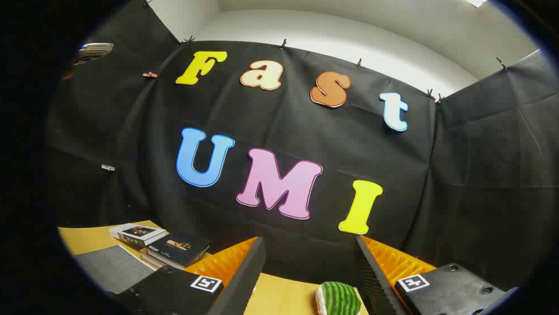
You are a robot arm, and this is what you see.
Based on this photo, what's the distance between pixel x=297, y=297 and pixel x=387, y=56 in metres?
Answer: ~1.846m
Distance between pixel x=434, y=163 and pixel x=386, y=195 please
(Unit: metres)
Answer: ~0.371m
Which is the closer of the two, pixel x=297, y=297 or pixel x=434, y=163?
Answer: pixel x=297, y=297
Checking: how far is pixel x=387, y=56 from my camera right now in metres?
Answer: ~1.089m
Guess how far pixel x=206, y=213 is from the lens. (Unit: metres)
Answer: ~0.854m
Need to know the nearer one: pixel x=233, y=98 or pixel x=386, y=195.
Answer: pixel x=386, y=195
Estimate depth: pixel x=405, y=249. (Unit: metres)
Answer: ~0.709m
